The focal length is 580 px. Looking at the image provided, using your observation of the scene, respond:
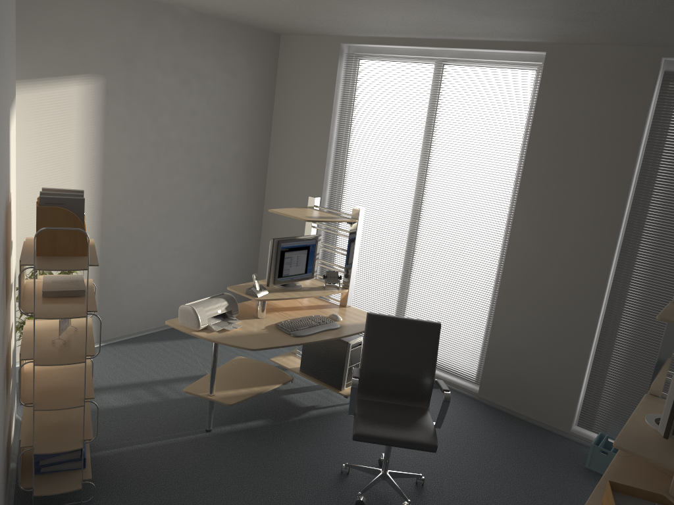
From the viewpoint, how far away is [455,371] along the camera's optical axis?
17.4 feet

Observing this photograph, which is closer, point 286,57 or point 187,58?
point 187,58

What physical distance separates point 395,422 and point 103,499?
172 cm

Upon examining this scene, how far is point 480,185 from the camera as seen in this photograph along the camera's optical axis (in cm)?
510

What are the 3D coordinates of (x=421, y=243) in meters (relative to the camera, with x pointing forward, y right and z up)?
(5.40, 0.78, 0.08)

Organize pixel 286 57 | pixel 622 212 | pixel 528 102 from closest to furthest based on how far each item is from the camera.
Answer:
pixel 622 212, pixel 528 102, pixel 286 57

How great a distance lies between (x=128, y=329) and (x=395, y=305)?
99.4 inches

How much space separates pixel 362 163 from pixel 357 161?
130mm

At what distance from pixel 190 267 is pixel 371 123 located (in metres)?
2.29

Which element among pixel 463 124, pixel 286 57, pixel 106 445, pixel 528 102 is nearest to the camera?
pixel 106 445

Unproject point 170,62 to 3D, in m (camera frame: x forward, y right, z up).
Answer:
(5.12, -1.46, 1.67)

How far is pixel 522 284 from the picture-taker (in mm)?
4773

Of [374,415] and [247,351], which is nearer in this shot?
[374,415]

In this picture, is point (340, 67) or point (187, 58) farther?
point (340, 67)

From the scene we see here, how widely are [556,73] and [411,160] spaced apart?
1521 mm

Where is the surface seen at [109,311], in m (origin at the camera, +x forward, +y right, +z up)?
(5.24, -2.04, -0.53)

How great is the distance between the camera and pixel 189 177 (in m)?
5.58

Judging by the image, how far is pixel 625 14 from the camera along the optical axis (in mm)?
3178

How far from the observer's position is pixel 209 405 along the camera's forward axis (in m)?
4.04

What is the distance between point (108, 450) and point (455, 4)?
352 cm

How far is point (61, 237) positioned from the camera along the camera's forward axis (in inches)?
118

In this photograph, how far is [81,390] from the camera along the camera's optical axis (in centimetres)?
319

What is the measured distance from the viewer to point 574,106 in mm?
4382
